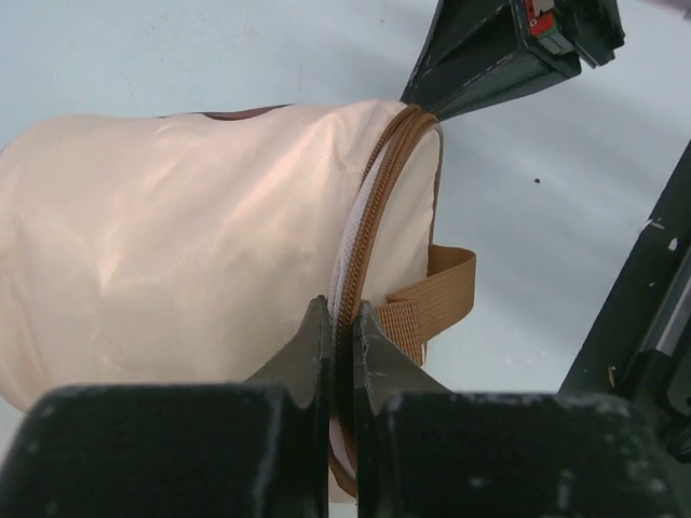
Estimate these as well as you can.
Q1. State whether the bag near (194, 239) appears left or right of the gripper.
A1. left

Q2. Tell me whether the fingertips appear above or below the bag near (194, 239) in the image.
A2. below

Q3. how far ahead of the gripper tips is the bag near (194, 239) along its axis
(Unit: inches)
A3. 0.8 in

